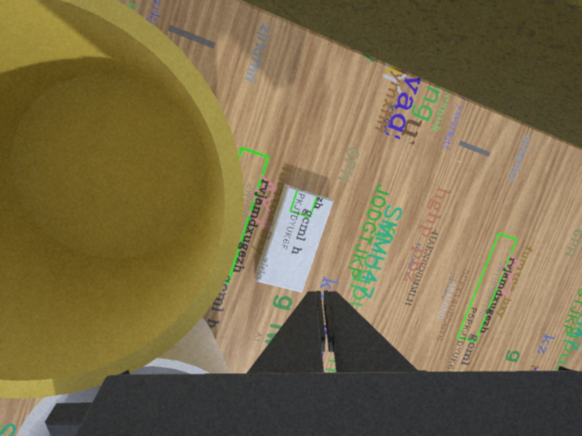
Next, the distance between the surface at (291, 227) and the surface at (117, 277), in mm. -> approx. 83 mm
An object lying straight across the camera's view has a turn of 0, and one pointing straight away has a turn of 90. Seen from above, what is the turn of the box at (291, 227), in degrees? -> approx. 71°
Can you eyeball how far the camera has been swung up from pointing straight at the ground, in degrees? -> approx. 17°
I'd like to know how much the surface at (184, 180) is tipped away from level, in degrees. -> approx. 0°
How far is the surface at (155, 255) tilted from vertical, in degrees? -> approx. 3°
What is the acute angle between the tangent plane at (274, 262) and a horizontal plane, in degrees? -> approx. 0°
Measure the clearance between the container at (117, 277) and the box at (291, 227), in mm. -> approx. 32 mm
